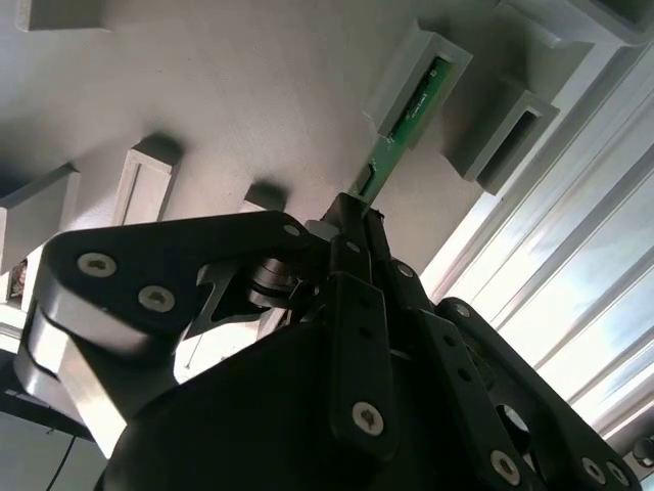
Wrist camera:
nearest pick (the surface at 563,206, the surface at 123,274): The surface at 123,274.
nearest pick (the surface at 84,113, the surface at 527,419): The surface at 527,419.
the surface at 188,53 to the surface at 123,274 straight line: 10.4 centimeters.
the surface at 84,113 to the surface at 563,206 straight line: 20.7 centimeters.
the surface at 188,53 depth value: 14.7 centimeters.
spatial distance the surface at 527,419 to the surface at 503,110: 9.8 centimeters.
the surface at 503,110 depth value: 13.8 centimeters.
distance from camera to the surface at 291,37: 14.4 centimeters.
